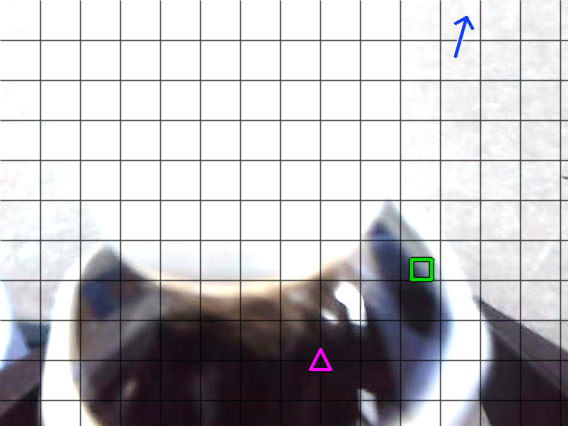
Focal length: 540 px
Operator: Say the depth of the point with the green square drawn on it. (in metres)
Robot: ~0.264 meters
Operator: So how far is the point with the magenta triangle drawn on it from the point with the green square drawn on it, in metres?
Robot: ~0.170 meters
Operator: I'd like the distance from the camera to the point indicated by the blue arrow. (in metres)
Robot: ~0.486 meters
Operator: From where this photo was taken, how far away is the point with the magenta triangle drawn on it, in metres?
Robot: ~0.105 meters
